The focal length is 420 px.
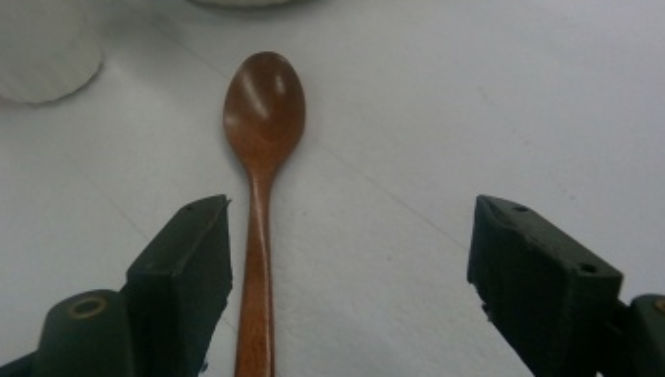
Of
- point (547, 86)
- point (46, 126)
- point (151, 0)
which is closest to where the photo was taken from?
point (46, 126)

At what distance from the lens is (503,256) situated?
0.086 m

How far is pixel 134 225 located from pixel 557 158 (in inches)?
8.27

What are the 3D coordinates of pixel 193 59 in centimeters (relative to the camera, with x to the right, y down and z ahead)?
(-8.2, -7.6, 24.3)

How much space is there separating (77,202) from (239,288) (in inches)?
3.65

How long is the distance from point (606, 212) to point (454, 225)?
0.074 meters

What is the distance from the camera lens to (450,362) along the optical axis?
0.163 meters

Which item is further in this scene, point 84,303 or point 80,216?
point 80,216

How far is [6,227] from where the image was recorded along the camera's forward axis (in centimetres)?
18.7

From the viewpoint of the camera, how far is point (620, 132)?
0.734ft

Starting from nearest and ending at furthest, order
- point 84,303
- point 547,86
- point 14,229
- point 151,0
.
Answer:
1. point 84,303
2. point 14,229
3. point 547,86
4. point 151,0

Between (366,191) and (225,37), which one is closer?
(366,191)

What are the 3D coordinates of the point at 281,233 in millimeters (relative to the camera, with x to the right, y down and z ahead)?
(-24, 21, 188)

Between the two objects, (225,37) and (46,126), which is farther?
(225,37)

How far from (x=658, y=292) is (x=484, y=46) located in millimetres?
156

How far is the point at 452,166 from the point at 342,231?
0.066 metres

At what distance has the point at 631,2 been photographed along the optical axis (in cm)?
27.7

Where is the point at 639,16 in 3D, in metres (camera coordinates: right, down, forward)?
(0.192, -0.108, 0.270)

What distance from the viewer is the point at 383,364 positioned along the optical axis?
0.530ft

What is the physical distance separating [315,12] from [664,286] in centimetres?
23.3

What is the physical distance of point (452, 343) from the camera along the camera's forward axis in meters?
0.166

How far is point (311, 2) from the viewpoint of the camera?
0.270 m

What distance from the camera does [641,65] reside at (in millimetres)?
249
